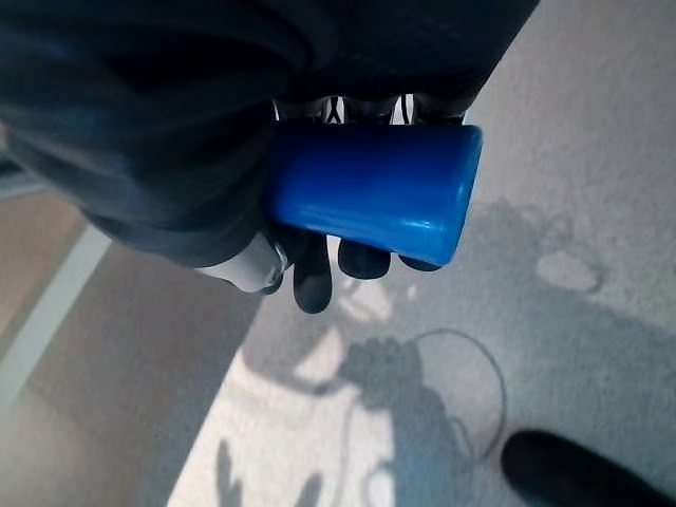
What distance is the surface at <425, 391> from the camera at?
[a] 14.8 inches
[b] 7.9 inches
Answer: a
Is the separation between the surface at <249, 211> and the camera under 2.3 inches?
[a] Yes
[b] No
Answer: b
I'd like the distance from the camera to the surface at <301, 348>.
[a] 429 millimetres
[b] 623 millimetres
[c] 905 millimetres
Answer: a
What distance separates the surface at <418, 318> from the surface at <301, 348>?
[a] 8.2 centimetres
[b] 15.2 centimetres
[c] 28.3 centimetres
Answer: b
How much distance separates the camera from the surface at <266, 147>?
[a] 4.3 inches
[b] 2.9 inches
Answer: b
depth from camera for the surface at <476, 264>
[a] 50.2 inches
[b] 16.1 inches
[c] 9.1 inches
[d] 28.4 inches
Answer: b
